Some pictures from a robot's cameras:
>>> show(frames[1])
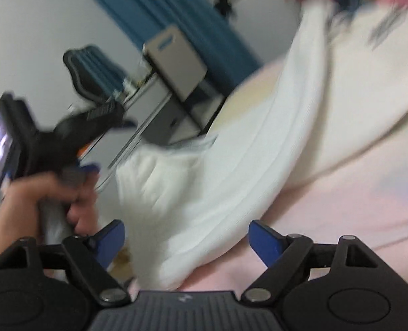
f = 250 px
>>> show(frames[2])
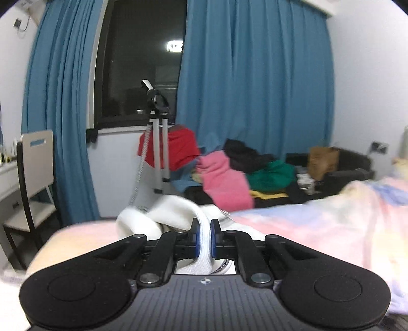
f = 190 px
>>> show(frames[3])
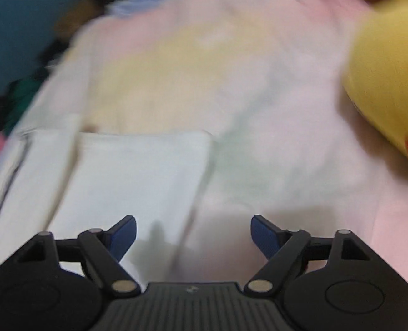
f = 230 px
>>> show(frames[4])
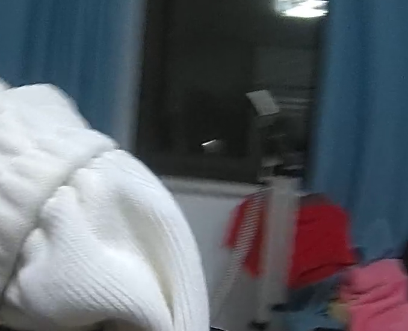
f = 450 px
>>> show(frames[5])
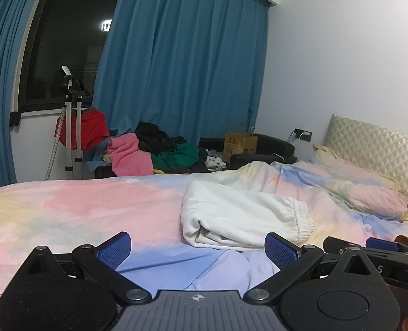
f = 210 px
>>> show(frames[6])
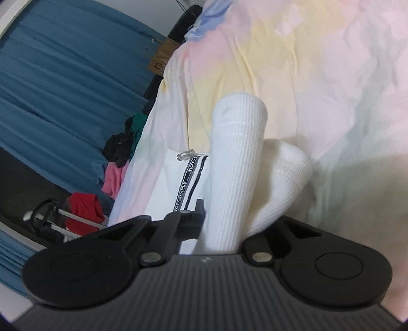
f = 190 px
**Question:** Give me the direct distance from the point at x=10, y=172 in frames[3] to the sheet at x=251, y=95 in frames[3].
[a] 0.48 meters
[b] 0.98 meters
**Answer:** [a]

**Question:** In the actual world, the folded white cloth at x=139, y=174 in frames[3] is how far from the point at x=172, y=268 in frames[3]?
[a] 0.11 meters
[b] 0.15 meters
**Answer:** [a]

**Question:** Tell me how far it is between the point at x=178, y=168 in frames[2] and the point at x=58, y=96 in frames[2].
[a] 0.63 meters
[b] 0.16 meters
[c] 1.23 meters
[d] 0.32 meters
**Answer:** [c]

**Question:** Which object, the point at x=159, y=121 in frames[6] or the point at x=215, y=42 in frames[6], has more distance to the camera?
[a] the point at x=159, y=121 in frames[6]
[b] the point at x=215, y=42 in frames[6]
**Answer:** [a]

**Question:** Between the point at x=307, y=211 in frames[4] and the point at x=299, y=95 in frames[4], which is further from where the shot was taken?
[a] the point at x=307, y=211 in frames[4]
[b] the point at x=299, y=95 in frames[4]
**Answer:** [b]

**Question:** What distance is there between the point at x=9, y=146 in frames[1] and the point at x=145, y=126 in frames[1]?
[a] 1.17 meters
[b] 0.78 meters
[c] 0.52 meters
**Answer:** [a]

